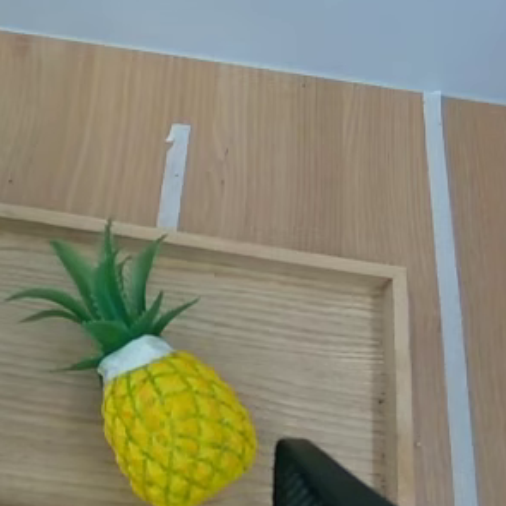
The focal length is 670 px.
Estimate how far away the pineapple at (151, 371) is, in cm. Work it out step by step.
True span ≈ 12.2 cm
Endpoints: (71, 247), (225, 485)
Span in pixels = √((225 − 71)² + (485 − 247)²) = 283 px
Depth = focal length × true span ÷ span in pixels = 670 × 12.2 ÷ 283 = 28.9 cm
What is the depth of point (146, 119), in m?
0.42
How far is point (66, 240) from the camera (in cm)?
36.3
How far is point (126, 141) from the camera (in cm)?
40.8
